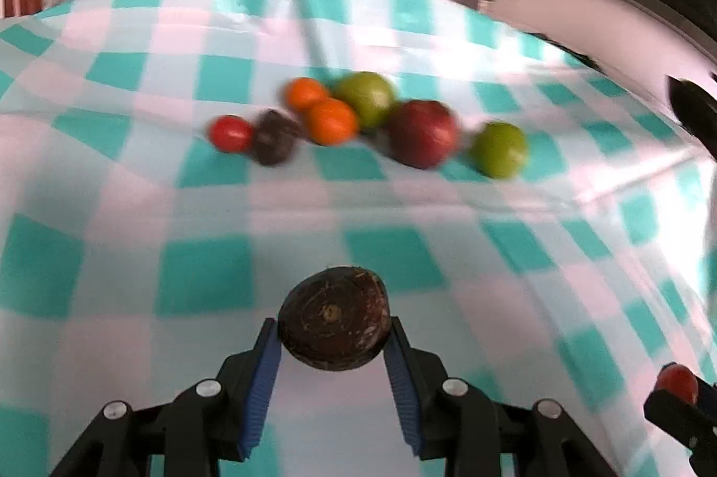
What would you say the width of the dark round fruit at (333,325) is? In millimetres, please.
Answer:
42 mm.
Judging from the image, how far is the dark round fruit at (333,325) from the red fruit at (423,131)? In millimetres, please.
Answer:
208 mm.
